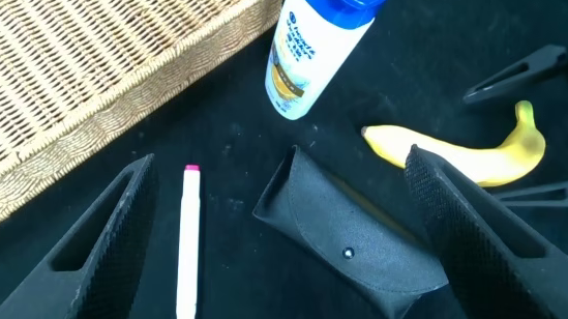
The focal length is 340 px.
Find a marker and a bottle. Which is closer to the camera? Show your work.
Marker: at (189, 225), depth ~ 28.5 cm
Bottle: at (327, 15), depth ~ 17.9 cm
Depths: 17.9 < 28.5
Closer to the camera: bottle
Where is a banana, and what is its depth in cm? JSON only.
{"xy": [495, 166], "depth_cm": 30.2}
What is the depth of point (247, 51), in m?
0.331
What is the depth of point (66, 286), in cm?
7.0
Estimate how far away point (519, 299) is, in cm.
7.0
